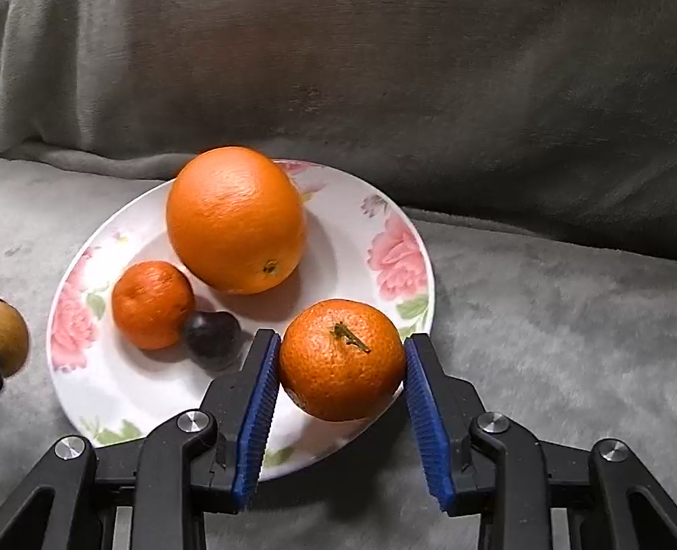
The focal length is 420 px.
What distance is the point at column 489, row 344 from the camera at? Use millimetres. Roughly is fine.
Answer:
175 mm.
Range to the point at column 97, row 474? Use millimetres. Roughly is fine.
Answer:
66 mm.
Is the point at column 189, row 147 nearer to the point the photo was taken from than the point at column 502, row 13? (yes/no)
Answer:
No.
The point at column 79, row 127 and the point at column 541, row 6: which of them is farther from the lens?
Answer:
The point at column 79, row 127.
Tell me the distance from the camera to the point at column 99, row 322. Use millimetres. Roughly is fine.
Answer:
175 mm.
